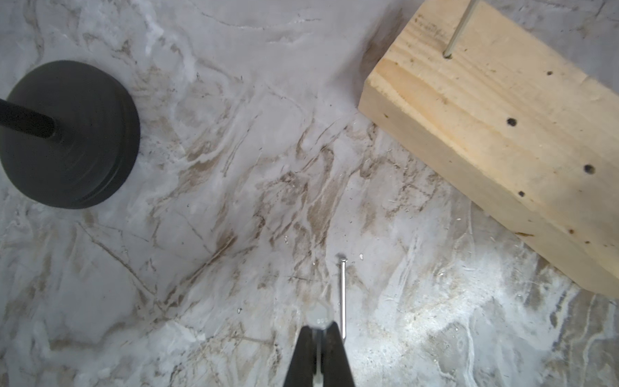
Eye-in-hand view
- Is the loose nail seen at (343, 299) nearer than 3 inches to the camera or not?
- No.
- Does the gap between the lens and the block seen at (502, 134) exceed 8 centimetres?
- Yes.
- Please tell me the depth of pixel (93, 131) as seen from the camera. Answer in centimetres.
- 18.5 centimetres.
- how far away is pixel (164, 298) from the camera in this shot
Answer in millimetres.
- 183 millimetres.
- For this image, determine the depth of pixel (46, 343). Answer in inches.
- 7.4 inches.
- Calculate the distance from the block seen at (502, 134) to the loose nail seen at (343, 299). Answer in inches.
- 5.5 inches.
